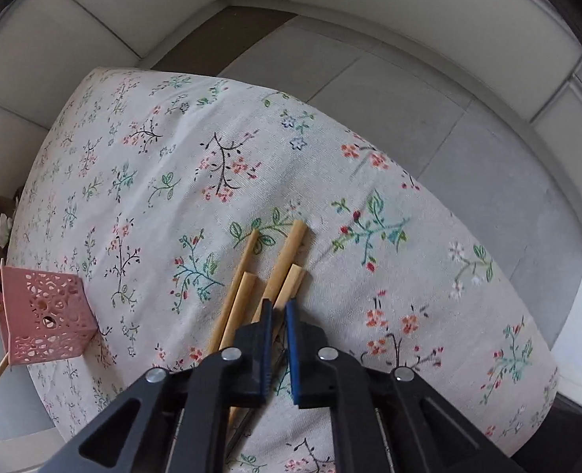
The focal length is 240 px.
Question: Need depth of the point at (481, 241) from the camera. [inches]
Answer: 14.7 in.

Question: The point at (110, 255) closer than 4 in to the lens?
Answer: No.

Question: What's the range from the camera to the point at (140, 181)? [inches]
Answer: 6.8 in.

